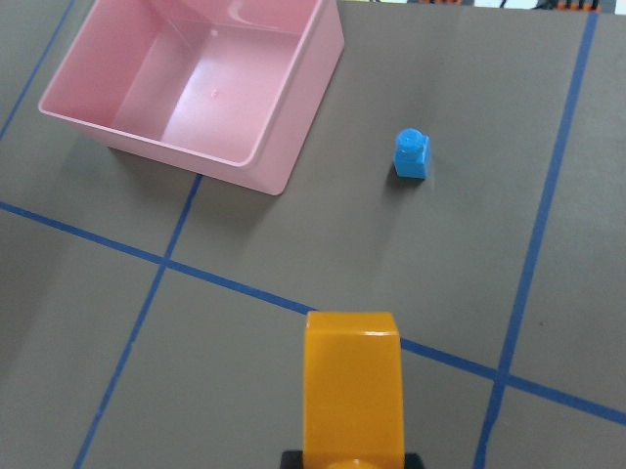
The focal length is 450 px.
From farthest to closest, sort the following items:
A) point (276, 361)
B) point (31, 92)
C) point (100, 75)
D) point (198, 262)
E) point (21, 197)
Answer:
1. point (31, 92)
2. point (21, 197)
3. point (100, 75)
4. point (198, 262)
5. point (276, 361)

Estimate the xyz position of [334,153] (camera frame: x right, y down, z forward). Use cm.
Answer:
(2.3, -9.3, 53.2)

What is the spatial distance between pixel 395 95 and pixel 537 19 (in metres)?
0.177

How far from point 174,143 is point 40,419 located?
378 mm

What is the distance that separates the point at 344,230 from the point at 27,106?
58.6 cm

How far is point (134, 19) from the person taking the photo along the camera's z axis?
643 millimetres

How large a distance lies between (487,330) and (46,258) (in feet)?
1.850

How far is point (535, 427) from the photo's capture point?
388 mm

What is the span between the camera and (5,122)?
735 mm

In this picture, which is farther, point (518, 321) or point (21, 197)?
point (21, 197)

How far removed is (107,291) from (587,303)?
0.531 meters

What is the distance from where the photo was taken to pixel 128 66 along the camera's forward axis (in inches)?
25.79

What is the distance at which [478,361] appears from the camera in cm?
41.8

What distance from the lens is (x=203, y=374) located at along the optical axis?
1.622 feet

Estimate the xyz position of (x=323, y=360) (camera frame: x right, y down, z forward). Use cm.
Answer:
(0.3, 3.7, 13.3)

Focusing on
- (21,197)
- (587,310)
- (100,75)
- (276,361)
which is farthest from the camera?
(21,197)

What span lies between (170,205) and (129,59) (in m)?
0.243

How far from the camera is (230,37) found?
2.090 feet

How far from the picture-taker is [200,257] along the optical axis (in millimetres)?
543

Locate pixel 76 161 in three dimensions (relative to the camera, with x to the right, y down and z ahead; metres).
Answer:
(-0.345, -0.104, 0.656)

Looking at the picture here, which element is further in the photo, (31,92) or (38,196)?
(31,92)

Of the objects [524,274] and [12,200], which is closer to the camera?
[524,274]

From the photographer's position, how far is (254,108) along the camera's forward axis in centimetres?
58.4
